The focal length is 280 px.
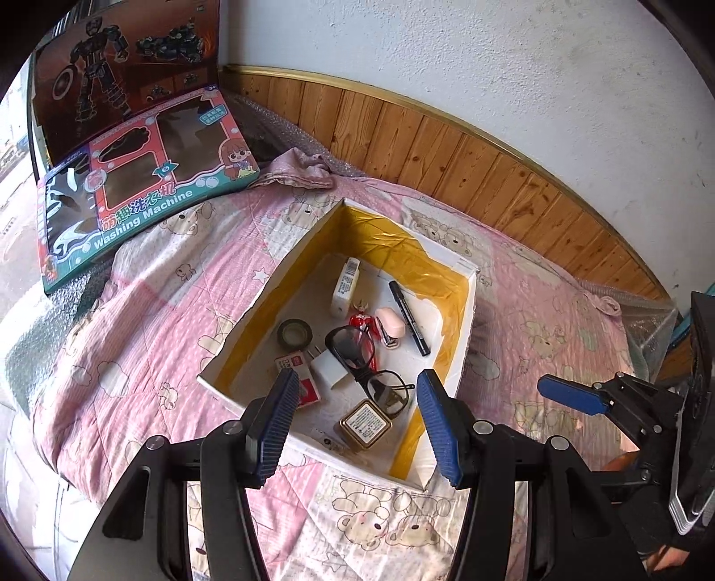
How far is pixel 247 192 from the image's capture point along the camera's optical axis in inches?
18.54

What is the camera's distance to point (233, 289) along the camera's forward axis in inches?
15.41

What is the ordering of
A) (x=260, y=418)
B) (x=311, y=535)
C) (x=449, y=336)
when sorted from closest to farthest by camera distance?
(x=260, y=418) → (x=311, y=535) → (x=449, y=336)

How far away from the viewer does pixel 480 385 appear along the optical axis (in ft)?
1.321

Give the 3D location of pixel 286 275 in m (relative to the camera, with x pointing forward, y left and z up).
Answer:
(0.330, 0.087, 0.033)

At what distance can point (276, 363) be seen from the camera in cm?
33.4

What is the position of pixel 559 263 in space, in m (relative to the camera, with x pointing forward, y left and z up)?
(0.640, -0.591, 0.114)

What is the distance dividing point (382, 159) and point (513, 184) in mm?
319

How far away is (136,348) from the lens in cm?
29.6

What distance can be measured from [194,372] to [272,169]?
409 millimetres

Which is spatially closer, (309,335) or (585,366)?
(309,335)

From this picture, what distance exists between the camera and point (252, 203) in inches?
18.81

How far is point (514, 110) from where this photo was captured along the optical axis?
0.395m

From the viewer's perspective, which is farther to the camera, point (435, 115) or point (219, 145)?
point (435, 115)

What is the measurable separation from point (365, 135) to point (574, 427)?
787 millimetres

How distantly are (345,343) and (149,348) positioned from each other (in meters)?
0.285

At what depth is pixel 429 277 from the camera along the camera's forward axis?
421 millimetres
